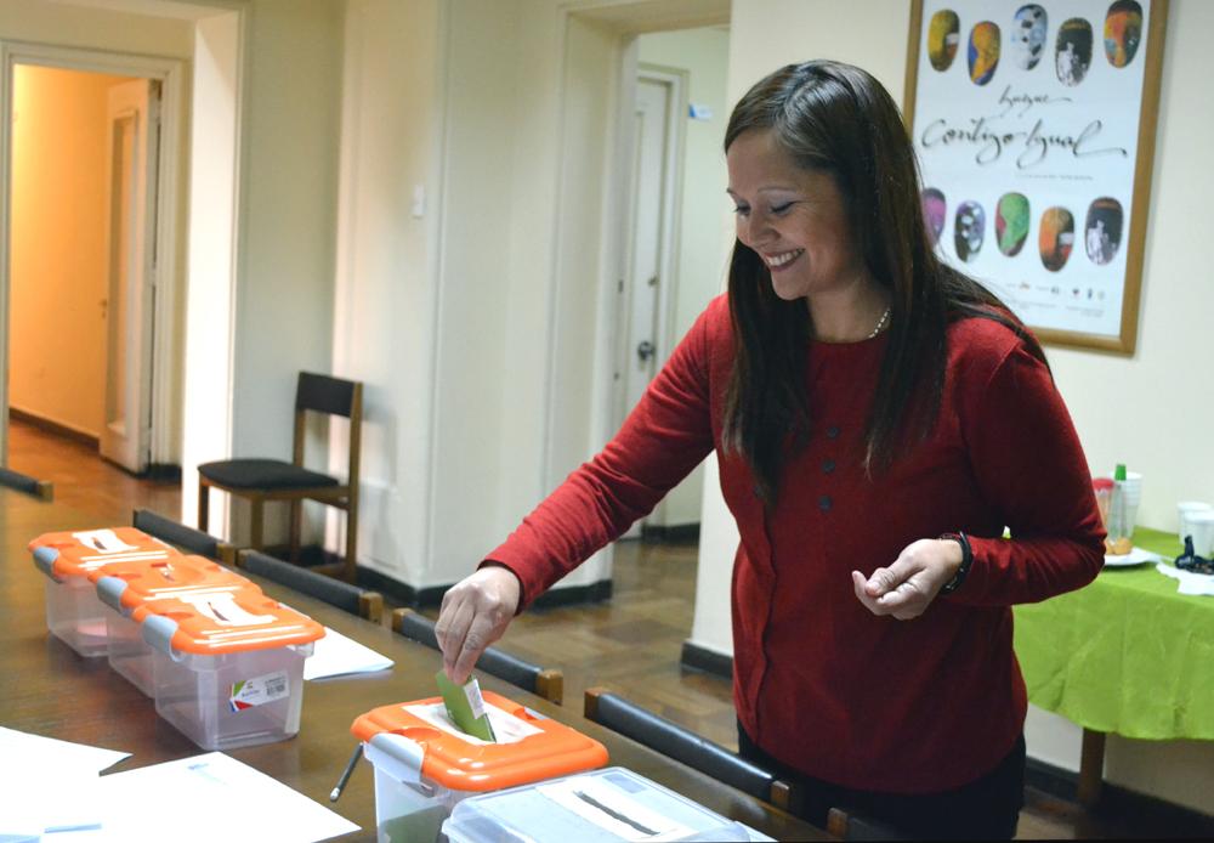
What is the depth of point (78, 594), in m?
2.047
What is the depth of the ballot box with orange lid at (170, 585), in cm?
189.6
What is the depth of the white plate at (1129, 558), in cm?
320.5
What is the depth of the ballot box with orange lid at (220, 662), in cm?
167.5
